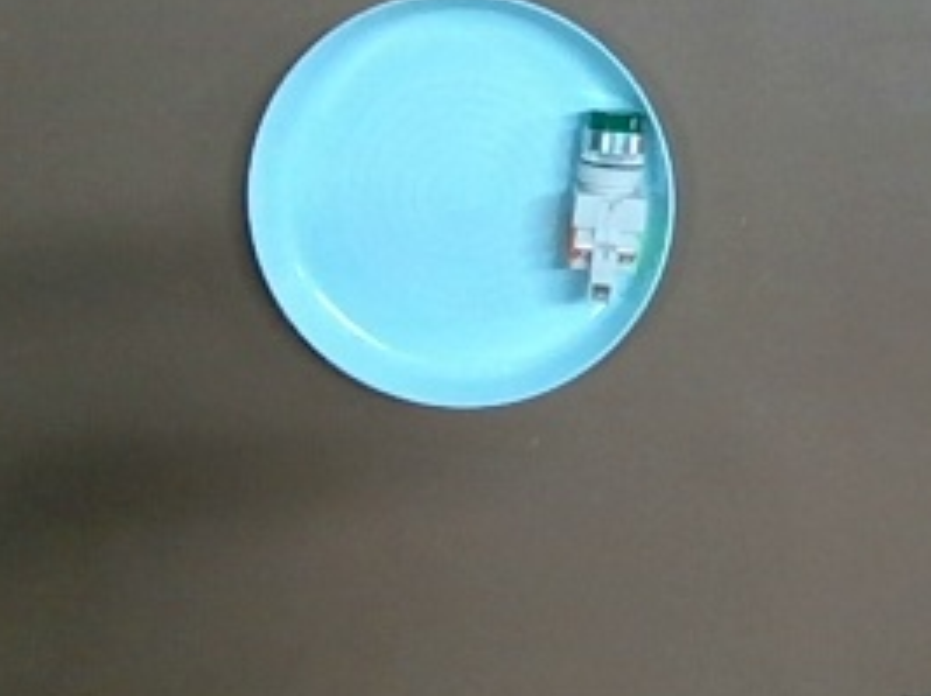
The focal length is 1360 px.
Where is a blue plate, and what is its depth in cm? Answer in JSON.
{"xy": [407, 250], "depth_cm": 60.2}
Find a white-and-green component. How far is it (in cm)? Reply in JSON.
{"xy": [614, 204], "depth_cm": 57.0}
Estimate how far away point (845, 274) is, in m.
0.610
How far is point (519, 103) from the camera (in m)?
0.589
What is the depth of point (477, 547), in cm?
63.3
